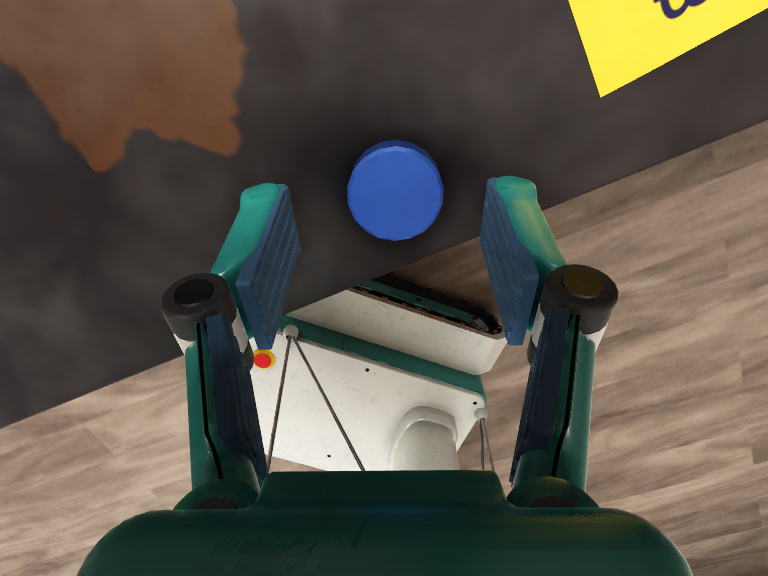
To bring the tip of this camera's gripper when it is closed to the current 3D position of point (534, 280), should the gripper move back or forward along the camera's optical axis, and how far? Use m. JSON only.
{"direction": "back", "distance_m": 0.032}

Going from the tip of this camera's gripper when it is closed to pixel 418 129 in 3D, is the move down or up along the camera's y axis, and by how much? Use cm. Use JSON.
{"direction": "up", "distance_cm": 4.1}

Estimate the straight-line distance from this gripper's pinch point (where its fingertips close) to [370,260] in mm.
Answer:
54

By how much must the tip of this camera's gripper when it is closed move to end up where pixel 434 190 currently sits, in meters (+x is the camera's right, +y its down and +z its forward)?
(0.016, -0.019, 0.025)

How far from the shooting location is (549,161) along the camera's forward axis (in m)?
0.169

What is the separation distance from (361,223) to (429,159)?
0.032 metres

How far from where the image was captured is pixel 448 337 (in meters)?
0.955

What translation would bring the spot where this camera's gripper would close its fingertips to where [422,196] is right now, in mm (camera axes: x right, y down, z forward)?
(12, -17, 26)

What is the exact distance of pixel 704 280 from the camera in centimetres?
105.3

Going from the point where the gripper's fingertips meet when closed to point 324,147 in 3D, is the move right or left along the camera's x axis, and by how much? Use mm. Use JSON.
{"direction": "left", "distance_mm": 23}

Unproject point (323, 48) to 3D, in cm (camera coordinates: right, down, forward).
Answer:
(-2.0, -7.9, 15.3)

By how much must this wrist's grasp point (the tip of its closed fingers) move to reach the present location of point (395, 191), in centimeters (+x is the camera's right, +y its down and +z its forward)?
(0.3, -1.9, 2.6)

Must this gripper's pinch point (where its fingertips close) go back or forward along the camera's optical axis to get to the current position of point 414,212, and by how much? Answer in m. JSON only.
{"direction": "forward", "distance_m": 0.029}

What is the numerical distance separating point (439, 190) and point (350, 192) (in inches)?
1.22

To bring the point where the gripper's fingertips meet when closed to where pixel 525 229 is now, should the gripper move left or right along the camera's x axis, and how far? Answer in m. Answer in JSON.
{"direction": "right", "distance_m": 0.034}

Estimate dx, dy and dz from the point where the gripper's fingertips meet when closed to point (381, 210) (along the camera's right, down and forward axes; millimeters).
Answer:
(-2, -13, 29)

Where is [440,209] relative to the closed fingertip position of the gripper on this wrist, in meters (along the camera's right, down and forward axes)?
(0.021, -0.015, 0.043)

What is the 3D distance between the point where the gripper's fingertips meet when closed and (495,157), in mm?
61

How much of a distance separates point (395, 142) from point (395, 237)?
33mm

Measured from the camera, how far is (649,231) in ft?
3.284
